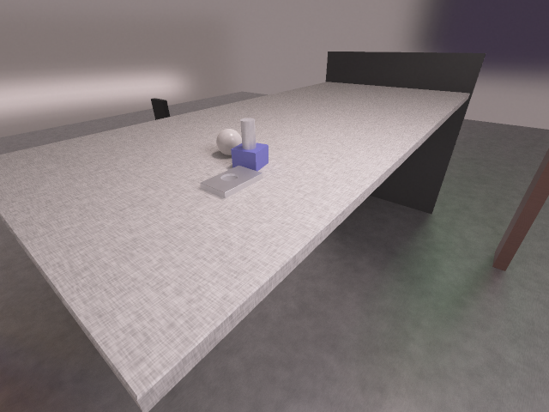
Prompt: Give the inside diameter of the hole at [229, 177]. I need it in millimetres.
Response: 36 mm

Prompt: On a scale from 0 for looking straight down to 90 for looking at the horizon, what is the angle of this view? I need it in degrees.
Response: 59°

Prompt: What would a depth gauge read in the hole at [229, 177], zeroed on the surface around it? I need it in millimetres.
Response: 5 mm

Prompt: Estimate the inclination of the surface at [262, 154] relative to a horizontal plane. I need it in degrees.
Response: 89°

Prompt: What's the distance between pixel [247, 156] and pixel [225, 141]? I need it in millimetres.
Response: 99 mm

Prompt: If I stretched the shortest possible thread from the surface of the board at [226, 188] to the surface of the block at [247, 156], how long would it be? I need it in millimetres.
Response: 6 mm

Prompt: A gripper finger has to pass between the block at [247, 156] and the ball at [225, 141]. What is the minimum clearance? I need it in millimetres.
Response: 22 mm

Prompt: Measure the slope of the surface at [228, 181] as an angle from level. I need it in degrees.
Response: 7°

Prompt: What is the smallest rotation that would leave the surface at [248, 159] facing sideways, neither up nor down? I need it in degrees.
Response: 0°

